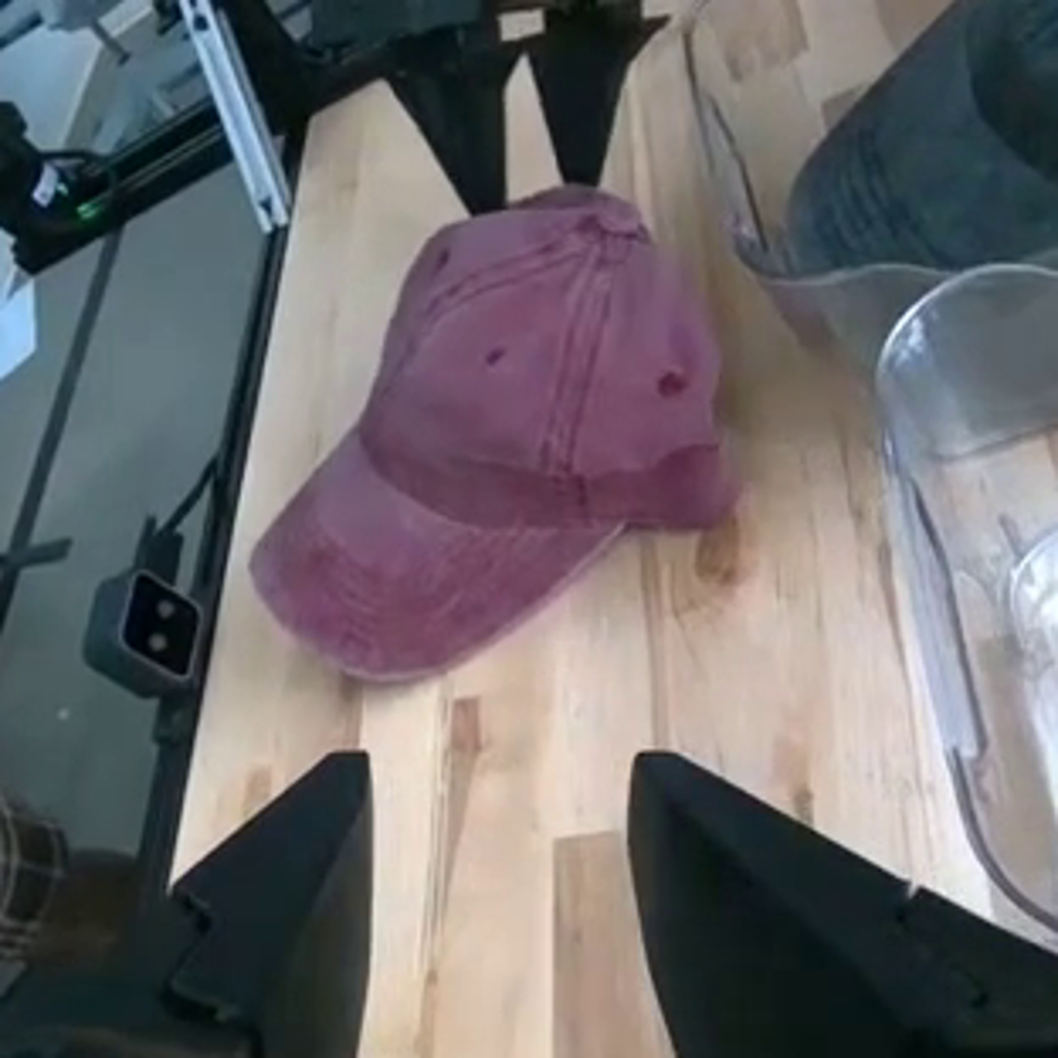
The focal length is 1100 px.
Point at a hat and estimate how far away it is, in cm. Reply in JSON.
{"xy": [534, 445], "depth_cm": 39.9}
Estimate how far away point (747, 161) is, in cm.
50.4
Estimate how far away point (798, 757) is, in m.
0.352
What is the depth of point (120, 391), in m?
2.854
